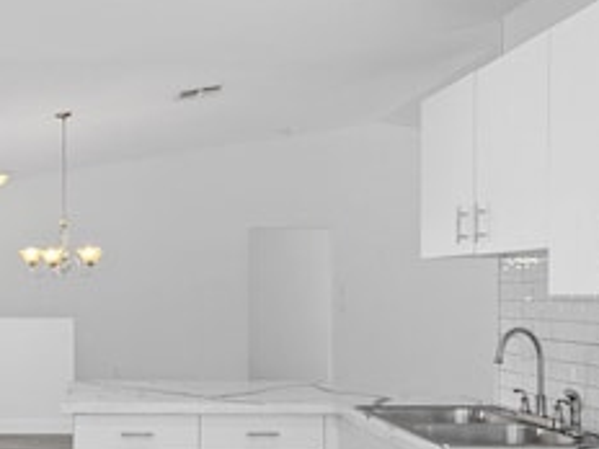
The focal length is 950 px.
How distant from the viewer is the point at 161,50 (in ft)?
15.0

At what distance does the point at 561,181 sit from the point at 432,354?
7251mm

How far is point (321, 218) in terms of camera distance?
1004 centimetres

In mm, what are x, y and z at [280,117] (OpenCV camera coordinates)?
(-201, -931, 8576)

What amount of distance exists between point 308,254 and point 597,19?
7.60 m

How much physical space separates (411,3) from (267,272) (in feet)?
20.4

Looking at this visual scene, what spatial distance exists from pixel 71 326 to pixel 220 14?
18.5 ft

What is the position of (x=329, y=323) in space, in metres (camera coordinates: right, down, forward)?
(0.28, 1.03, 9.97)

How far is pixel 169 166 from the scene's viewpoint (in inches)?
394

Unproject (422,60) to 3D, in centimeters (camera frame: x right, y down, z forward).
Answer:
(64, -89, 556)

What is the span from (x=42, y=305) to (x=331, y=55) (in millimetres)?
5861

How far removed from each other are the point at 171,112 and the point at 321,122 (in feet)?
6.61

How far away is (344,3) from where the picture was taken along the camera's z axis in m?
3.97

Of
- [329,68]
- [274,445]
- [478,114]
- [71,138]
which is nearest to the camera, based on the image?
[478,114]

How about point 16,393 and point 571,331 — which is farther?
point 16,393

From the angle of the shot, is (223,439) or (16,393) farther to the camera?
(16,393)

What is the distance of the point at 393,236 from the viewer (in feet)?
32.9

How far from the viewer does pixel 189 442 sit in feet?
12.3

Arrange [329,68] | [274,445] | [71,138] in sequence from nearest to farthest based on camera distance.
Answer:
[274,445]
[329,68]
[71,138]

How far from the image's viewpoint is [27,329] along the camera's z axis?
8853 mm

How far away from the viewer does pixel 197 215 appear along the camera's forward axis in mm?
10007

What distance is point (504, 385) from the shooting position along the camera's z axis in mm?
3888
